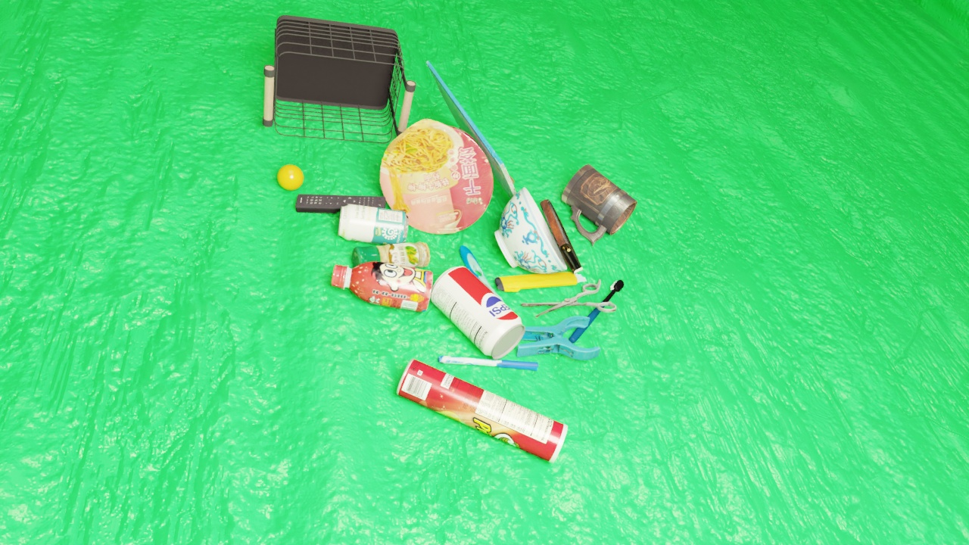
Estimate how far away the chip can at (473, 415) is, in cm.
88.0
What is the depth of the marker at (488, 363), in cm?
95.9
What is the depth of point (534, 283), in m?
1.083
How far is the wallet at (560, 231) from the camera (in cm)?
113.3
